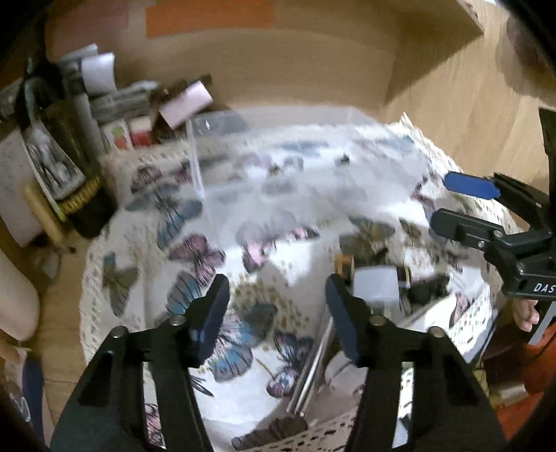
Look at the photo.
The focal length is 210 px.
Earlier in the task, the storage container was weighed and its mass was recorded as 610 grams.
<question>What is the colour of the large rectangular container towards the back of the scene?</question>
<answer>White</answer>
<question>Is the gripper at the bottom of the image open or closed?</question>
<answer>The gripper is open.</answer>
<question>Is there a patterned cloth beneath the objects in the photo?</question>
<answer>Yes, there is.</answer>
<question>Is the spot at (312,368) in excess of 0.2 metres from the lens? (yes/no)</question>
<answer>no</answer>
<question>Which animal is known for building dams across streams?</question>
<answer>The beaver</answer>
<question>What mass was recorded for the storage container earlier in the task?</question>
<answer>The recorded mass was 610 grams.</answer>
